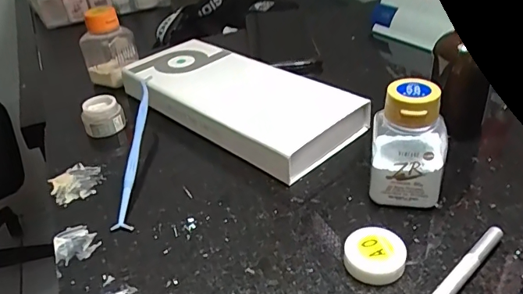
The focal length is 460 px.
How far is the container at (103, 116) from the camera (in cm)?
38.6
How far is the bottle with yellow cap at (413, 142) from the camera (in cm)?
27.0
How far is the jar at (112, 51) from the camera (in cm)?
44.4
